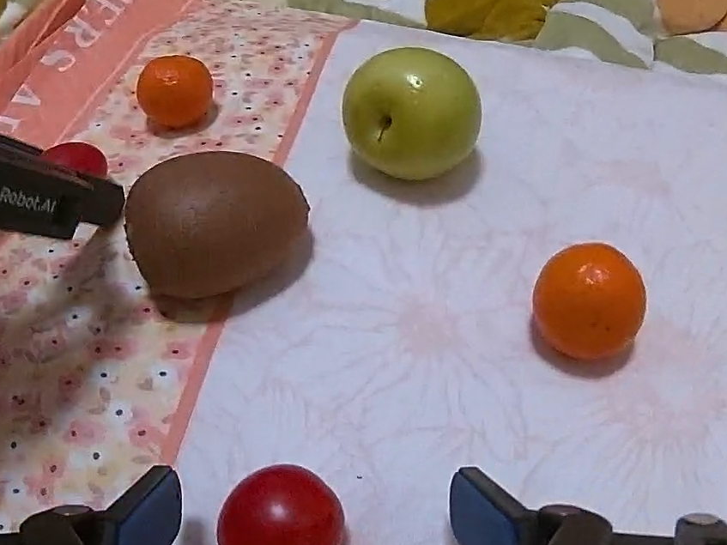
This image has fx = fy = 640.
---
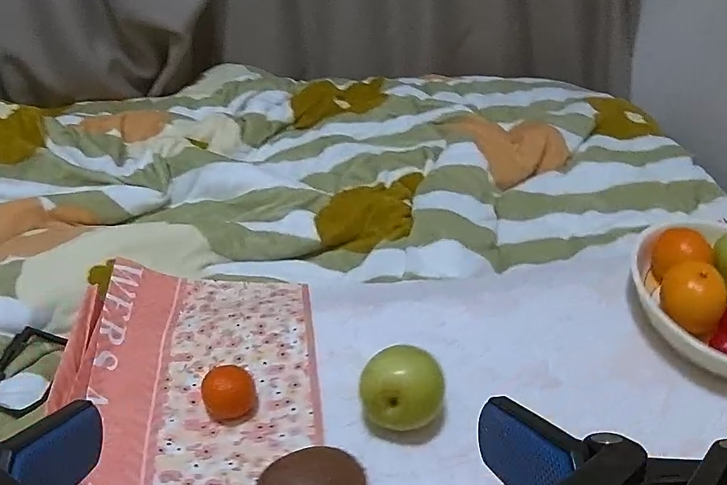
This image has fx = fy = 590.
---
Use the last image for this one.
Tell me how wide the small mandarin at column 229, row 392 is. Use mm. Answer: 37
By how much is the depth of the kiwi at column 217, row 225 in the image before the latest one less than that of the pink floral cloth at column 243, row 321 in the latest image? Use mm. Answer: 258
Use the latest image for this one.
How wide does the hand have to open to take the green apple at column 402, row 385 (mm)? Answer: 53
